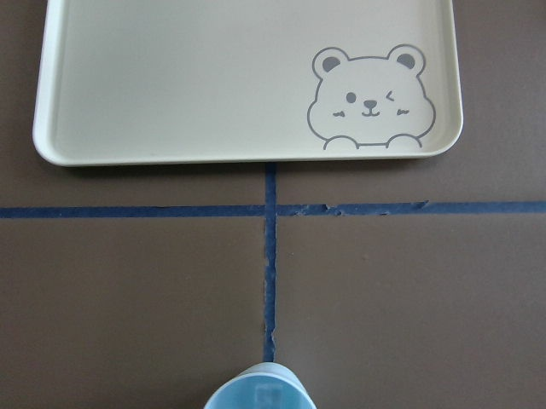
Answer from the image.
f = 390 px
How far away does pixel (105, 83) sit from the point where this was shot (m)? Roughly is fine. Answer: 0.37m.
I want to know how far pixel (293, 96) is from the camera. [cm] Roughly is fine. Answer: 36cm.
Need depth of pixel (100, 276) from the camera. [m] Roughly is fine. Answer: 0.34m.
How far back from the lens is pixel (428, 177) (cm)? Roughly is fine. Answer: 34cm.
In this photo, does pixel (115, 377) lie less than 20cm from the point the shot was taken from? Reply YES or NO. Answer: NO.
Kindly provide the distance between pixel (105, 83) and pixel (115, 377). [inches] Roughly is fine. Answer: 10in.
